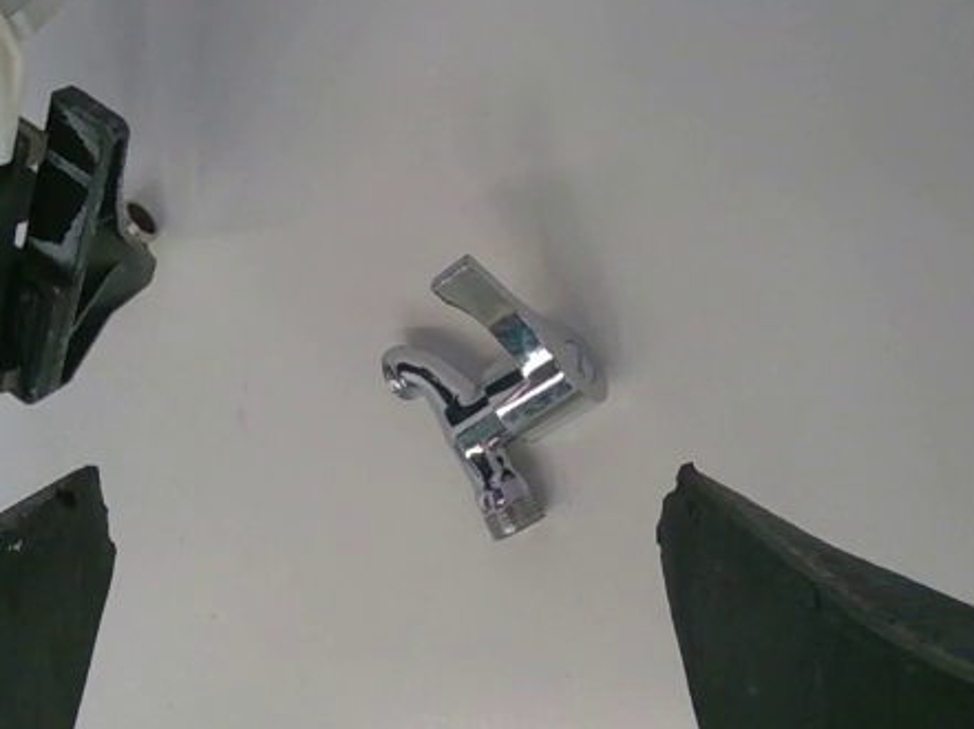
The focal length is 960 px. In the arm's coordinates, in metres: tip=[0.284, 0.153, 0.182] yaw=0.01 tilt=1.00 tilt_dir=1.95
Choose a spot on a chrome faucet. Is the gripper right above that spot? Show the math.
Chrome faucet: pixel (502, 409)
Where the gripper would land: (663, 436)
Offset right in the picture ≈ -0.045 m
Offset up in the picture ≈ 0.008 m
Picture right, in the arm's axes = (cos(yaw), sin(yaw)) = (cos(0.01), sin(0.01)) = (1.000, 0.010)
Picture up, in the arm's axes = (-sin(yaw), cos(yaw)) = (-0.010, 1.000)
Move = offset right × picture right + offset up × picture up = -0.045 × (1.000, 0.010) + 0.008 × (-0.010, 1.000) = (-0.045, 0.008) m
Target = tip + move = (0.284, 0.153) + (-0.045, 0.008) = (0.239, 0.161) m
Distance to move = √((-0.045)² + 0.008²) = 0.046 m
Lined up (within 0.02 m)? 0.046 ≥ 0.02, so no
